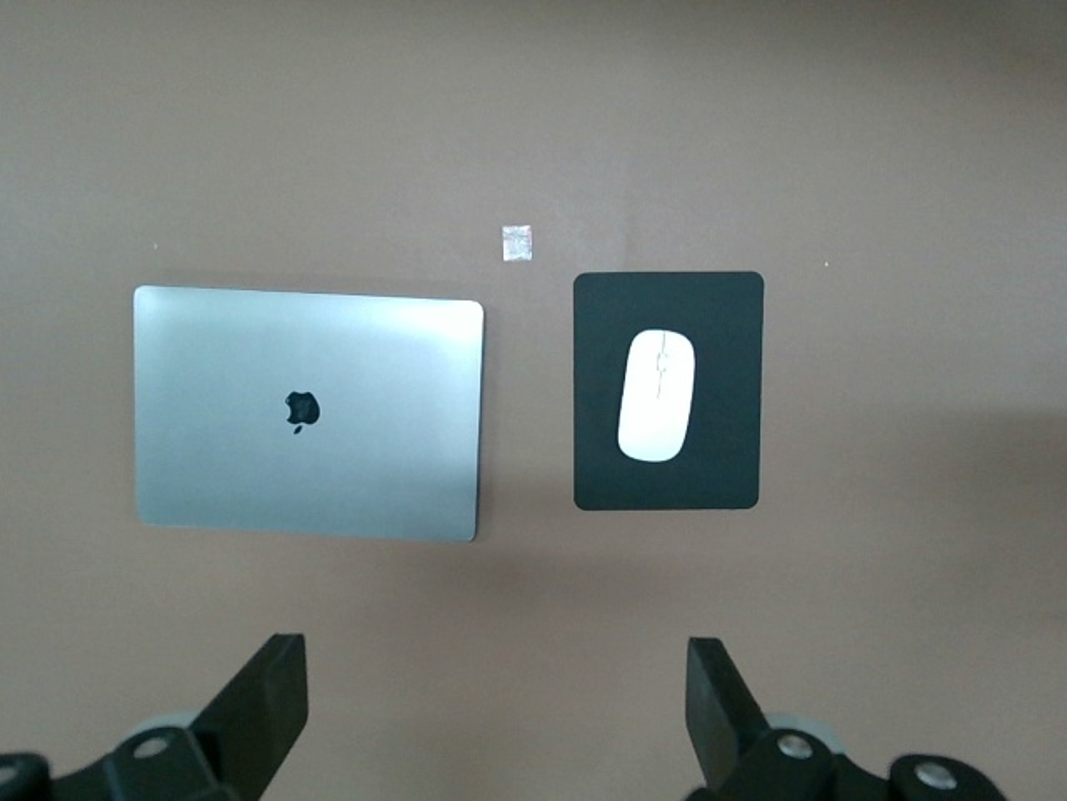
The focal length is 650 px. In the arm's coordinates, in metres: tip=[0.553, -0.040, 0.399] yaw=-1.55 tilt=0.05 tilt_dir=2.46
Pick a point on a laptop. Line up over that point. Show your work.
Laptop: at (294, 409)
Spot straight below the gripper: (541, 421)
Offset right in the picture ~ -0.215 m
Offset up in the picture ~ 0.015 m
Picture right, in the arm's axes = (cos(yaw), sin(yaw)) = (cos(-1.55), sin(-1.55)) = (0.021, -1.000)
Picture up, in the arm's axes = (-sin(yaw), cos(yaw)) = (1.000, 0.021)
Move = offset right * picture right + offset up * picture up = -0.215 * (0.021, -1.000) + 0.015 * (1.000, 0.021) = (0.010, 0.215) m
Target = tip + move = (0.553, -0.040) + (0.010, 0.215) = (0.563, 0.175) m
Distance to move = sqrt(0.010**2 + 0.215**2) = 0.215 m
Lined up to begin with (within 0.02 m)? 0.215 >= 0.02, so no
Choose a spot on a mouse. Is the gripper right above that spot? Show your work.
Mouse: at (661, 362)
Spot straight below the gripper: (541, 421)
Offset right in the picture ~ 0.104 m
Offset up in the picture ~ 0.049 m
Picture right, in the arm's axes = (cos(yaw), sin(yaw)) = (cos(-1.55), sin(-1.55)) = (0.021, -1.000)
Picture up, in the arm's axes = (-sin(yaw), cos(yaw)) = (1.000, 0.021)
Move = offset right * picture right + offset up * picture up = 0.104 * (0.021, -1.000) + 0.049 * (1.000, 0.021) = (0.051, -0.103) m
Target = tip + move = (0.553, -0.040) + (0.051, -0.103) = (0.604, -0.143) m
Distance to move = sqrt(0.051**2 + (-0.103)**2) = 0.115 m
Lined up (within 0.02 m)? 0.115 >= 0.02, so no
